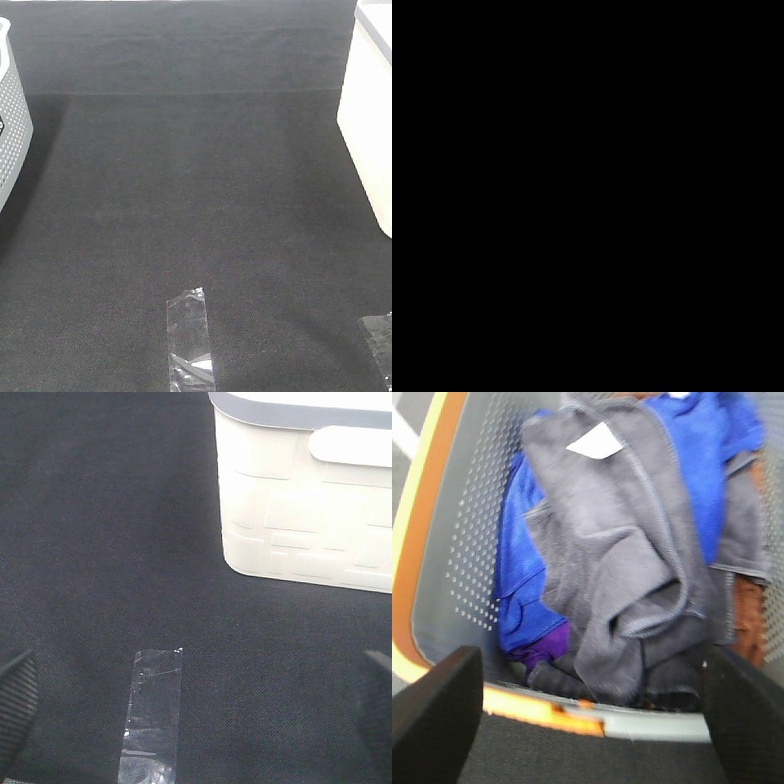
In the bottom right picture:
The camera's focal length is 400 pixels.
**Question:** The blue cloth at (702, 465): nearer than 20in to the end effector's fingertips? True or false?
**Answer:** true

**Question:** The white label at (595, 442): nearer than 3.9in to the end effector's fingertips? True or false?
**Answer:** false

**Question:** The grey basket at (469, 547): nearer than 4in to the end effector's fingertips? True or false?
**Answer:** false

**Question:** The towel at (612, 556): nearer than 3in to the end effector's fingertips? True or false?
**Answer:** false

